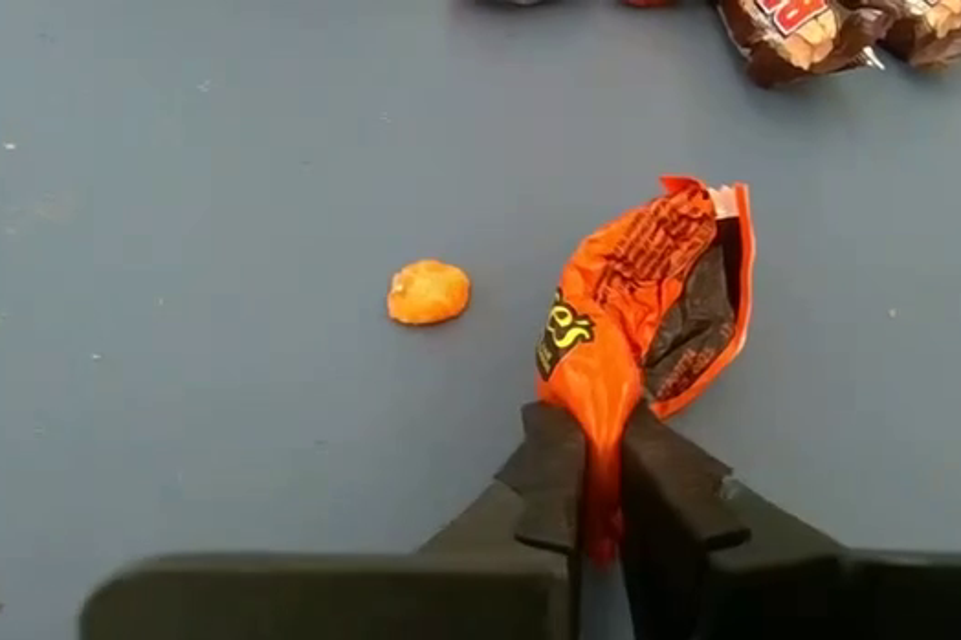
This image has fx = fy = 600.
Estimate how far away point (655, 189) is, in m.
0.146
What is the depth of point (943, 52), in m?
0.194
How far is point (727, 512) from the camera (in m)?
0.065
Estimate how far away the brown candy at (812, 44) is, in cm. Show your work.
True size ≈ 3.8 cm
Opposite edges: (736, 44), (873, 44)
Apparent size = 873 - 736 = 137 px
Distance from the camera = focal length * true size / apparent size = 600 * 3.8 / 137 = 16.6 cm
